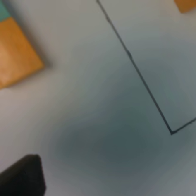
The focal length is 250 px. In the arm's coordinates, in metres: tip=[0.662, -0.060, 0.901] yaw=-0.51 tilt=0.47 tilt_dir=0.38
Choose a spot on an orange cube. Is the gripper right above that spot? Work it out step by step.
Orange cube: at (16, 51)
Going straight down, the gripper lands at: (90, 125)
Offset right in the picture ≈ -0.061 m
Offset up in the picture ≈ 0.062 m
Picture right, in the arm's axes = (cos(yaw), sin(yaw)) = (cos(-0.51), sin(-0.51)) = (0.873, -0.488)
Picture up, in the arm's axes = (-sin(yaw), cos(yaw)) = (0.488, 0.873)
Move = offset right × picture right + offset up × picture up = -0.061 × (0.873, -0.488) + 0.062 × (0.488, 0.873) = (-0.023, 0.084) m
New position = tip + move = (0.662, -0.060) + (-0.023, 0.084) = (0.639, 0.024) m
Length of the move = √((-0.023)² + 0.084²) = 0.087 m
Lined up (within 0.02 m)? 0.087 ≥ 0.02, so no
